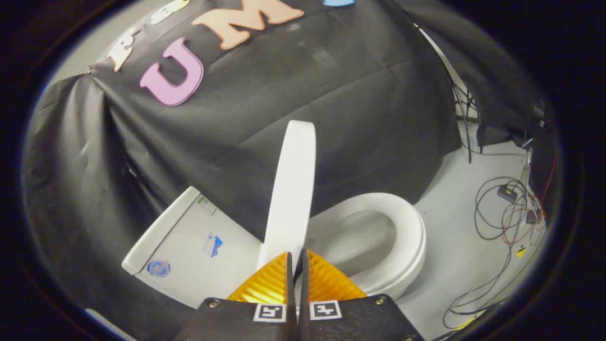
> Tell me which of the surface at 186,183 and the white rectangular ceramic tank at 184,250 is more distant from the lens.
surface at 186,183
